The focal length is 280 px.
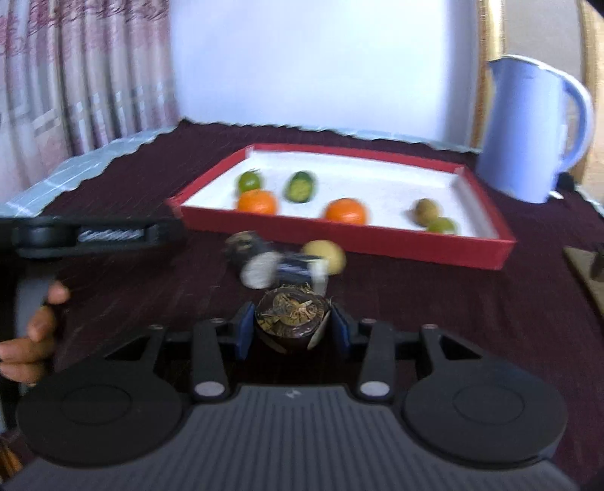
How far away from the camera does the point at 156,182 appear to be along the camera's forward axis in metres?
0.402

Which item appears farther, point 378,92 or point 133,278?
point 378,92

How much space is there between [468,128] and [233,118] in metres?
0.893

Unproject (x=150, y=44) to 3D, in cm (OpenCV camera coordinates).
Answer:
(-65.3, -89.9, 94.4)

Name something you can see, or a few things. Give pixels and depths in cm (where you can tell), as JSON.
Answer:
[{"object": "red tray", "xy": [339, 241], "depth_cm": 23.7}, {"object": "small yellow fruit", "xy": [326, 255]}, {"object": "pale blue kettle", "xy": [528, 128]}]

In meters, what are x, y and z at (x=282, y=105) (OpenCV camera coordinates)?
(-0.036, -0.501, 0.966)

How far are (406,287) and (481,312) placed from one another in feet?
0.215

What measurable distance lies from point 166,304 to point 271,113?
3.178ft

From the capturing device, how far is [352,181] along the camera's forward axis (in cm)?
36.5

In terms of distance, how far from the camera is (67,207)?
0.351 meters

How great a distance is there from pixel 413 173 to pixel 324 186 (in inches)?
5.19

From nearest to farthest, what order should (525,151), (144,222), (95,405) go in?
(95,405)
(144,222)
(525,151)

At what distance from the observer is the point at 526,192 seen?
0.335m

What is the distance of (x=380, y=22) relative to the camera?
659 mm

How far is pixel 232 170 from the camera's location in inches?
14.62

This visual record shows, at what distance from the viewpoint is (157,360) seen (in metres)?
0.067

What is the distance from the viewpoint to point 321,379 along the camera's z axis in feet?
0.474

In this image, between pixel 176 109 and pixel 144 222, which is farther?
pixel 176 109
